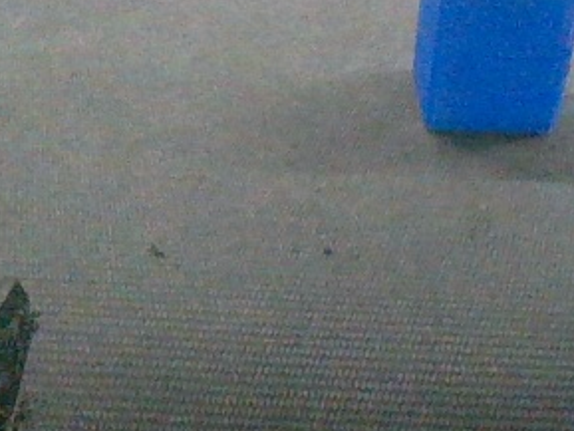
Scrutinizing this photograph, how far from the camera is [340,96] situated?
0.979 ft

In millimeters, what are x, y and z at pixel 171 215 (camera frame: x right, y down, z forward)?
(-34, 0, 241)

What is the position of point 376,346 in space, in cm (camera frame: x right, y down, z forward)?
(2.3, 3.3, 20.6)

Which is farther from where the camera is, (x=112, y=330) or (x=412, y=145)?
(x=412, y=145)

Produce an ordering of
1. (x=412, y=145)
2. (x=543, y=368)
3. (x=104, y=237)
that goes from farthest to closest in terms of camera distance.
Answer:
(x=412, y=145) > (x=104, y=237) > (x=543, y=368)

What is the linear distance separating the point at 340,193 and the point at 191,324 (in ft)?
0.216

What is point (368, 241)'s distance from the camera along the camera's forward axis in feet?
0.764

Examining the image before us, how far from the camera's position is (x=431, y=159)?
26.5 centimetres

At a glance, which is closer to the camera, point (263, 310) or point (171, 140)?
point (263, 310)

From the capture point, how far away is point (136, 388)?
0.662ft

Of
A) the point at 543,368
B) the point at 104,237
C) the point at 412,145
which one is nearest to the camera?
the point at 543,368

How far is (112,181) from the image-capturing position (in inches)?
9.97

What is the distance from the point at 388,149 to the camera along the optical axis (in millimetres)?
269

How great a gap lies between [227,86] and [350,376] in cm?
14.1

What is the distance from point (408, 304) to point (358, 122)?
0.291ft

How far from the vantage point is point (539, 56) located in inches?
10.11

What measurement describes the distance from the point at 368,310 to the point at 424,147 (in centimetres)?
7.8

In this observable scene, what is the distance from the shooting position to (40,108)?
289 millimetres

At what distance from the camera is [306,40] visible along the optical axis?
13.33 inches

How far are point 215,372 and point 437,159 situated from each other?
0.353 ft

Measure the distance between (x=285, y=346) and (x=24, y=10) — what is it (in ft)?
0.749

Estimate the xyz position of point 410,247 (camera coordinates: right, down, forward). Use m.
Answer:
(0.035, 0.009, 0.231)

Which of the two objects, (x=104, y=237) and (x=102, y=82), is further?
(x=102, y=82)
